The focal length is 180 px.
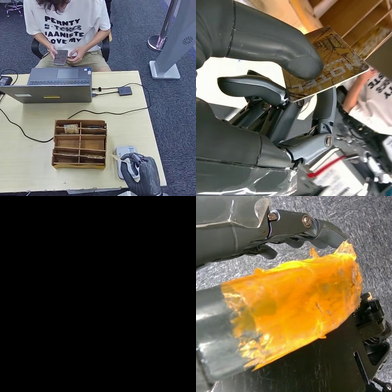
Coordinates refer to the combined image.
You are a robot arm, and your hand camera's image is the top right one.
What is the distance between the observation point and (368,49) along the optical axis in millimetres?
234

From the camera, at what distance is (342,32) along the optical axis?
0.239m

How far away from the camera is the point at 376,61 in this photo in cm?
38.6

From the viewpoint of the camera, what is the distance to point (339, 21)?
247 mm

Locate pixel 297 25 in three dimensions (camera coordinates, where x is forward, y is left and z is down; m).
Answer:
(0.350, -0.008, -0.144)

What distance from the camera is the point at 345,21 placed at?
24.3 cm

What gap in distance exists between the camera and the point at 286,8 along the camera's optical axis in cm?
31.0

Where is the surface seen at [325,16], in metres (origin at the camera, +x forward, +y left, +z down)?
(0.261, -0.047, -0.122)

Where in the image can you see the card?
(326,63)

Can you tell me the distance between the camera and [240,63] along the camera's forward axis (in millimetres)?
341

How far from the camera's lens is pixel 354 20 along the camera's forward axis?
0.777 ft
